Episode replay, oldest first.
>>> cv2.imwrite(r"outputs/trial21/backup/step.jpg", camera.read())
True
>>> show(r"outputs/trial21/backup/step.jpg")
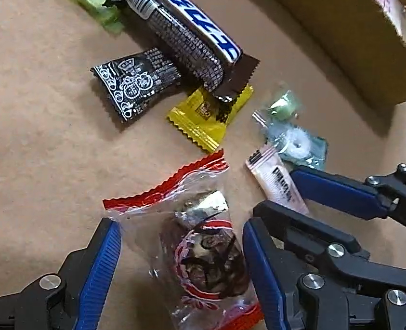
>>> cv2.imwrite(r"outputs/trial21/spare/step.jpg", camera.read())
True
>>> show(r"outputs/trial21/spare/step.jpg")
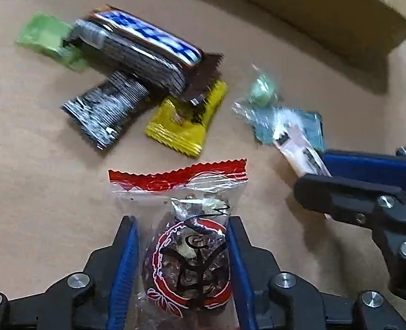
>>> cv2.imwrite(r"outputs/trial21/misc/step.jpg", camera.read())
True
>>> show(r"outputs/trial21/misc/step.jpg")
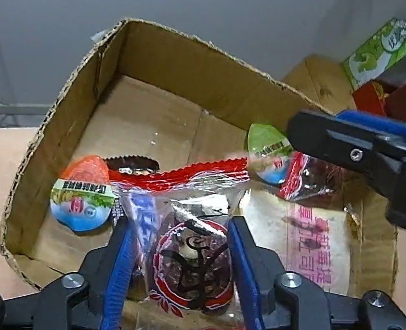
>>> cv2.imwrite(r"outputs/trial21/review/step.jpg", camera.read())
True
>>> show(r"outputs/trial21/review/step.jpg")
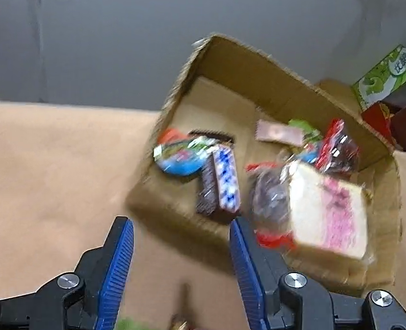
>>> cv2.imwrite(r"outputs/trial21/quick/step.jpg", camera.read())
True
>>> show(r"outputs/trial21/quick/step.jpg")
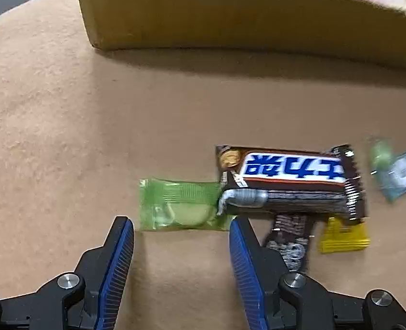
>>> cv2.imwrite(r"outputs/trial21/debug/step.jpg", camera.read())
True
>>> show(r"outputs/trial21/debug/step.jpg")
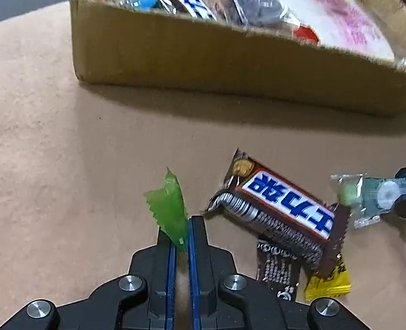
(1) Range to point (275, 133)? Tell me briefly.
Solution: 6.9 inches from the camera.
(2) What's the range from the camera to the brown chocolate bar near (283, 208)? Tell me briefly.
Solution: 5.3 inches or so.
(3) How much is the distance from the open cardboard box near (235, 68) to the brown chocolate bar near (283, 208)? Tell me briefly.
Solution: About 2.8 inches apart.
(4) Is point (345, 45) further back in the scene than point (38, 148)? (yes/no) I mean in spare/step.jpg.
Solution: yes
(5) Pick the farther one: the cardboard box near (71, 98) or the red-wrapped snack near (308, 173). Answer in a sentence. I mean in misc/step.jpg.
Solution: The red-wrapped snack is more distant.
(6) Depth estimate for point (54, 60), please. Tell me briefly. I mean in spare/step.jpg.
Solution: Close to 5.3 inches.
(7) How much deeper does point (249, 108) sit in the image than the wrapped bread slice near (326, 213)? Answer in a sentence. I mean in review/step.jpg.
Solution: My estimate is 2.2 inches.
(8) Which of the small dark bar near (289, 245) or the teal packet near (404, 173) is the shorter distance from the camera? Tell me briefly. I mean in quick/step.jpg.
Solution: The small dark bar, by the look of it.
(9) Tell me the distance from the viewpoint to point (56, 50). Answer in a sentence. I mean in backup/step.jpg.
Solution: I'd say 4.5 inches.
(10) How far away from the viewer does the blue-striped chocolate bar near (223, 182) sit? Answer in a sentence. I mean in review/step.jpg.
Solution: That's 9.1 inches.
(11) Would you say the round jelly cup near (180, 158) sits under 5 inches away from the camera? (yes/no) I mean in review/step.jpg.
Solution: no
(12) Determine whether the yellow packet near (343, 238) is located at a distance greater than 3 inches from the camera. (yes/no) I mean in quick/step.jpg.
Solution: yes
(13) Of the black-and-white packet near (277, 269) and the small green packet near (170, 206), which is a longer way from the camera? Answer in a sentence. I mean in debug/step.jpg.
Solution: I think the black-and-white packet.
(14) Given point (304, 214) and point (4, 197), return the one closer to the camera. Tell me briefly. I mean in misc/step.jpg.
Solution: Point (4, 197).
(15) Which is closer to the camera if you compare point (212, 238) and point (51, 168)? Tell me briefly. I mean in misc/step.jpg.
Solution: Going with point (212, 238).
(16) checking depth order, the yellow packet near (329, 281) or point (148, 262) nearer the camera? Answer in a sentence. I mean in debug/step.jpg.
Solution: Point (148, 262) is closest.
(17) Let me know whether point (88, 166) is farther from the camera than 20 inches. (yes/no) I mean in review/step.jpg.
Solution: no
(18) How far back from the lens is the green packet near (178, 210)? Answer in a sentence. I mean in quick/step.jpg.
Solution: The green packet near (178, 210) sits about 5.4 inches away.
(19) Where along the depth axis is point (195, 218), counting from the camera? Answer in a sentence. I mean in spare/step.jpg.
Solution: Its depth is about 4.1 inches.
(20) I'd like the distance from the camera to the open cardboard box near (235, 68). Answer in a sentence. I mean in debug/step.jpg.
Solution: I'd say 5.6 inches.
